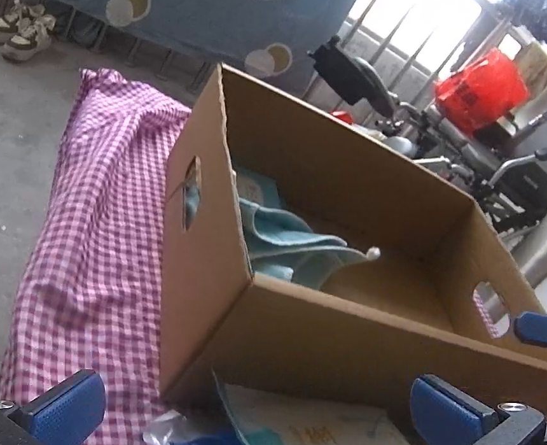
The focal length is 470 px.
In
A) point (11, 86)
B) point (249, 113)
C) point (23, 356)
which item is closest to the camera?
point (23, 356)

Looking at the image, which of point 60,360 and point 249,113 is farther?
point 249,113

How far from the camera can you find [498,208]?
1.379m

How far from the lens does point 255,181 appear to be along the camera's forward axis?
1.563 feet

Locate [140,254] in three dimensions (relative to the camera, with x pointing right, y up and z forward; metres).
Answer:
(-0.101, -0.024, 0.352)

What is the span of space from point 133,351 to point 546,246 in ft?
3.999

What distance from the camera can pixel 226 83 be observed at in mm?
430

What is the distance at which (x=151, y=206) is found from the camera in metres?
0.401

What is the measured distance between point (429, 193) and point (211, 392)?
0.384m

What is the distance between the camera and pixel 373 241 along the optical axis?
57.7 cm

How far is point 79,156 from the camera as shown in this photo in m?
0.387

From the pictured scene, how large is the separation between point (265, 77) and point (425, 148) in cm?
67.3

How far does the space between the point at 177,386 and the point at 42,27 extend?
1.549 metres

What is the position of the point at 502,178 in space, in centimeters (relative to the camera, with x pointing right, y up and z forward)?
(67.6, 14.1, 130.1)

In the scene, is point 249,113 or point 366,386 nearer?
point 366,386

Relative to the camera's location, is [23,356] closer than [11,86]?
Yes

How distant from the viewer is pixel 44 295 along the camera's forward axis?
10.47 inches

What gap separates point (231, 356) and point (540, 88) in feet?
7.443

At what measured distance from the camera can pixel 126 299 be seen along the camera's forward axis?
0.311 m

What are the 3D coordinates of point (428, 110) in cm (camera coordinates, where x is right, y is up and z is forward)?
(55.2, 40.6, 161.9)

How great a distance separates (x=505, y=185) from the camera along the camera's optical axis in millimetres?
1322

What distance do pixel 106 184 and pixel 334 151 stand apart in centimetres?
24.0

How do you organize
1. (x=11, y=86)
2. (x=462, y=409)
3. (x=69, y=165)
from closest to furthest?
(x=462, y=409)
(x=69, y=165)
(x=11, y=86)
